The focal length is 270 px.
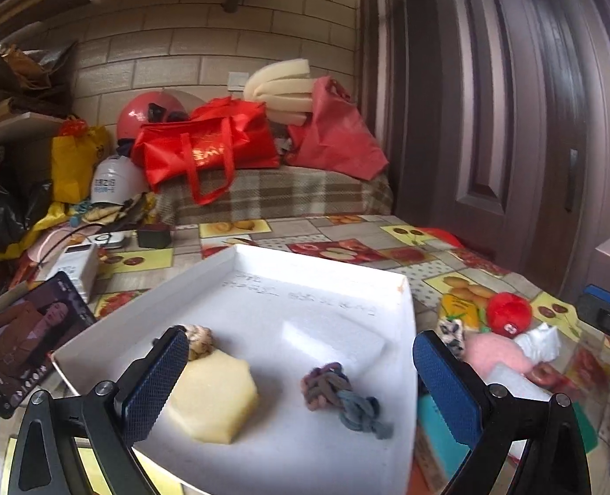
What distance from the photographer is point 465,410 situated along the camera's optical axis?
0.060 m

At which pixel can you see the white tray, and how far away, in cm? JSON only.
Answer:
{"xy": [407, 305], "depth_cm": 27.4}

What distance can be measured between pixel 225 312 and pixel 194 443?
167 mm

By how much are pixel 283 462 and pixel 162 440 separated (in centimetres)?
8.3

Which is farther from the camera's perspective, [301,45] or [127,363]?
[301,45]

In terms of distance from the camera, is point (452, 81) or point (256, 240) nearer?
point (256, 240)

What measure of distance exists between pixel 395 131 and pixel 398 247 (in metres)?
0.536

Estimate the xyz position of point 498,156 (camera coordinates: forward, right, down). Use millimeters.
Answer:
(662, 608, -295)

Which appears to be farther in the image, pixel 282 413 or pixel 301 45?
pixel 301 45

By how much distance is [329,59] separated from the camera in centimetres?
100.2

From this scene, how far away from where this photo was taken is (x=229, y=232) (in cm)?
56.9

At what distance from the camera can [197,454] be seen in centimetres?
12.5

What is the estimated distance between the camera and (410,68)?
75.2cm

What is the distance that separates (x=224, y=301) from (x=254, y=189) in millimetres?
491

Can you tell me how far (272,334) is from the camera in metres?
0.260

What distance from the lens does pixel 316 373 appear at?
18.3 cm

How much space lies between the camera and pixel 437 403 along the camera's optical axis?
0.077 meters

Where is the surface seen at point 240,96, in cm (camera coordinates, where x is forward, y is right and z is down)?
(93.3, -25.0, -59.9)
